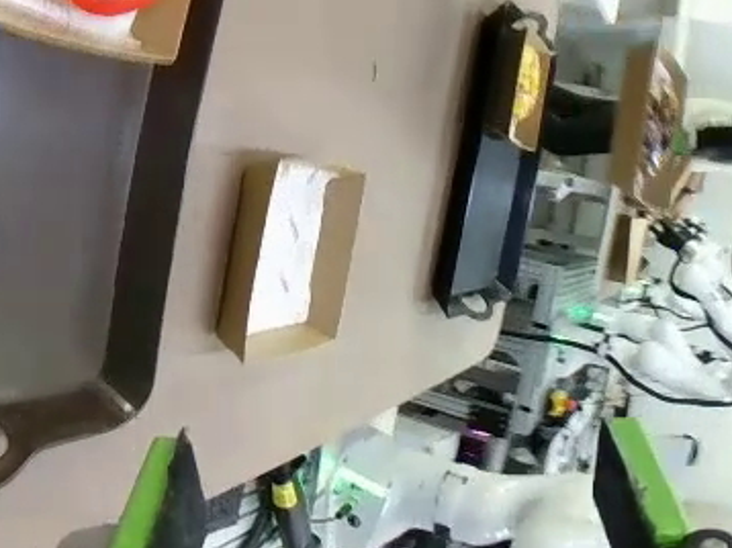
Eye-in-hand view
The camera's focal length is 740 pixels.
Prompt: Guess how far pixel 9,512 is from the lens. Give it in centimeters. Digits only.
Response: 37.5

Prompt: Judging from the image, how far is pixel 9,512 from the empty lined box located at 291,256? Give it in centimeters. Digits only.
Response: 29.3

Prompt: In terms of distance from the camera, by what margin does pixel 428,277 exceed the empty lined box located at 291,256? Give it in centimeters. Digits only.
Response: 27.0

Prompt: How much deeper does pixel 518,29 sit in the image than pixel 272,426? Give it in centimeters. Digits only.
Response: 22.6

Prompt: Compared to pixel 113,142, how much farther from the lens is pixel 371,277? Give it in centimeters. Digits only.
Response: 33.2

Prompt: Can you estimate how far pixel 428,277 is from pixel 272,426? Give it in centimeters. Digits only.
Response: 30.3

